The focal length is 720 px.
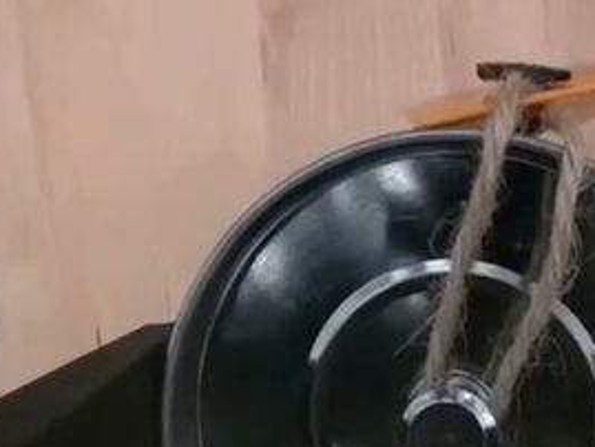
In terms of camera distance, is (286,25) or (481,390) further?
(286,25)

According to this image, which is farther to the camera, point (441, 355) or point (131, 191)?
point (131, 191)

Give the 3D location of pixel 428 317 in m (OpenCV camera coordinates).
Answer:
(0.017, 0.012, 0.090)

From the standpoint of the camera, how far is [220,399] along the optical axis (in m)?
0.096

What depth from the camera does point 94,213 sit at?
19.8 cm

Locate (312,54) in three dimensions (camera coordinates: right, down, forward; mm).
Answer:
(5, -43, 183)

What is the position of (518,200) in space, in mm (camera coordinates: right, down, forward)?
(28, -3, 87)

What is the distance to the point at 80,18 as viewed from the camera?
0.201m

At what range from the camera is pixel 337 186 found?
0.093 meters

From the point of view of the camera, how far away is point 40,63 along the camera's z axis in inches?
8.03

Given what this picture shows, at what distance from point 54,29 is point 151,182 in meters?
0.051

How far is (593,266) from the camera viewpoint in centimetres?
8.6

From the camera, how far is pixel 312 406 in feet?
0.311

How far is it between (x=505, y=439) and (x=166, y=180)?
0.415ft

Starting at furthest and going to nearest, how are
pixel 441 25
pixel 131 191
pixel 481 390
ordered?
pixel 131 191 > pixel 441 25 > pixel 481 390

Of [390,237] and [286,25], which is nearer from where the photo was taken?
[390,237]

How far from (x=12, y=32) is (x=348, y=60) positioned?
9.5cm

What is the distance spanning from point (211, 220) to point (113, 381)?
10.5 cm

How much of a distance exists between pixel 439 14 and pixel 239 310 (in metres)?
0.109

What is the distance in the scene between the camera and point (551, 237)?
0.278 feet

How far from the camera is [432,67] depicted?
0.174 metres

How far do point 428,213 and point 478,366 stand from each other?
2.0cm

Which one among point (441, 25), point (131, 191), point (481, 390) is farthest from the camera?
point (131, 191)
